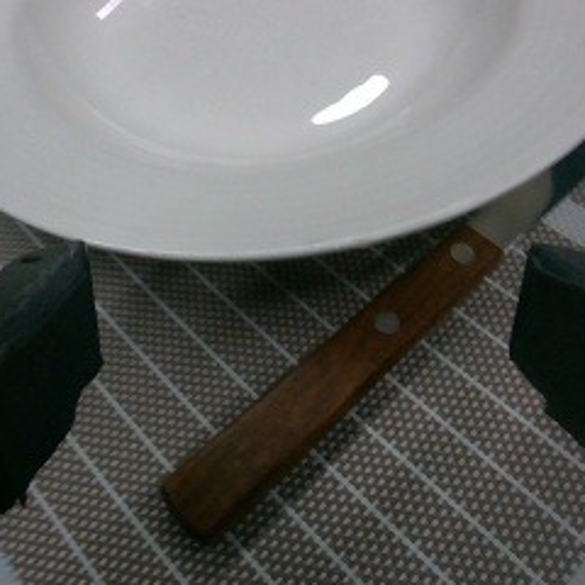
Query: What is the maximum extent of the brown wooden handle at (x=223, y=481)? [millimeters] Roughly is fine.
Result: Approximately 100 mm.
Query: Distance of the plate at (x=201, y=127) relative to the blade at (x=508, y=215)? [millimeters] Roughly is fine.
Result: approx 92 mm
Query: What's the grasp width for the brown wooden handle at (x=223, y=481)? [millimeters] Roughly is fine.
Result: 15 mm, roughly.
